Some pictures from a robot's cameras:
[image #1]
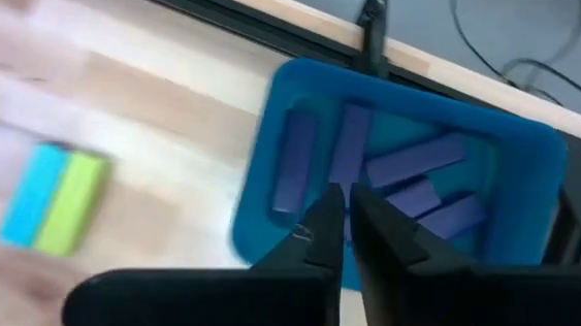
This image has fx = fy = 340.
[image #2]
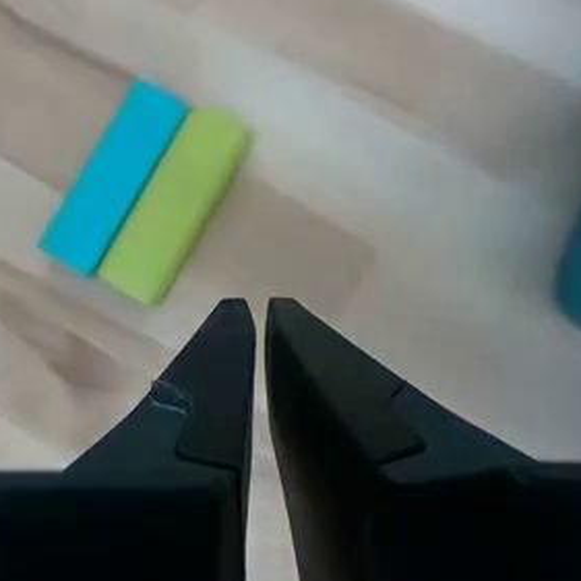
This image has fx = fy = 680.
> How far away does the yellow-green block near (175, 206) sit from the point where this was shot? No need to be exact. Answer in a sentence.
The z-distance from the camera to the yellow-green block near (175, 206) is 251 mm.
